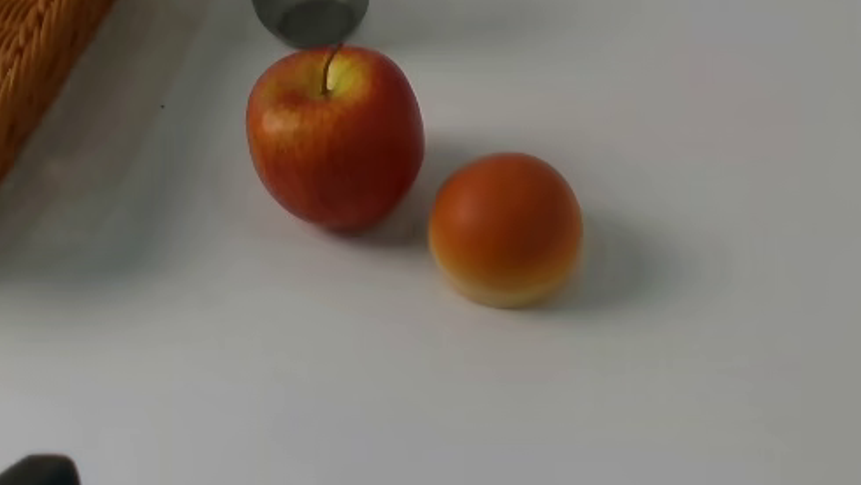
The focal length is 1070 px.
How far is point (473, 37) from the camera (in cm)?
58.3
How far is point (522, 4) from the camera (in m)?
0.60
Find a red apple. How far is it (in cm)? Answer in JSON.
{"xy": [332, 116], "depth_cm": 45.3}
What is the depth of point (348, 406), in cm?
43.4
